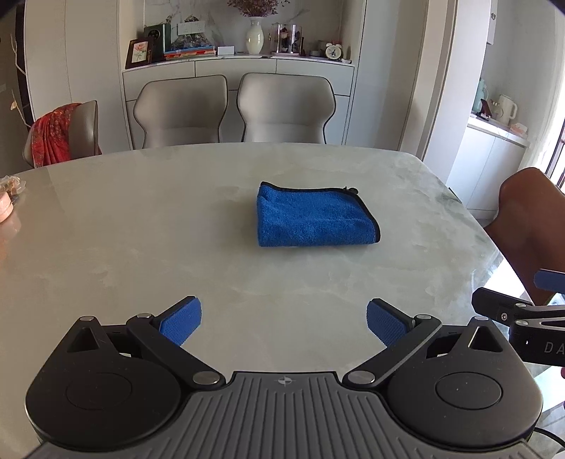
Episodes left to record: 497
Operator: Which is nearer in depth, the blue towel at pixel x=315, y=217 or the surface at x=321, y=290?
Robot: the surface at x=321, y=290
Operator: So which is further, the surface at x=488, y=125 or the surface at x=85, y=218?
Robot: the surface at x=488, y=125
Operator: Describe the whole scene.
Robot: A large pale table fills most of the view, with a folded cloth lying on it and a robot gripper in the foreground. Chairs stand around the table, and behind it are light cabinets with a vase of flowers and other small items on top. Part of another robot gripper shows at the right edge.
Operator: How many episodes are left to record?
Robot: There are 497 episodes left to record.
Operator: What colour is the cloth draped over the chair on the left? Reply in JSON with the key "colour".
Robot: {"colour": "red"}
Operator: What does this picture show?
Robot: A robot's black gripper with blue fingertip pads is held over a pale table with a piece of folded cloth on it, with chairs and cabinets behind.
Operator: I'm checking: the table at pixel x=141, y=230 further than 200 millimeters from the camera?
Robot: yes
